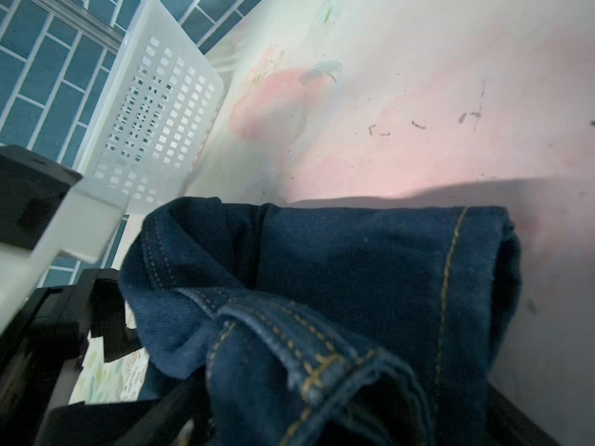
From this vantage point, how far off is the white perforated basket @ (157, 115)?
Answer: 12.9 in
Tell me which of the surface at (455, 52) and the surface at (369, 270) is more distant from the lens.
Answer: the surface at (455, 52)
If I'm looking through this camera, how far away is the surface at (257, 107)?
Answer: 11.4 in
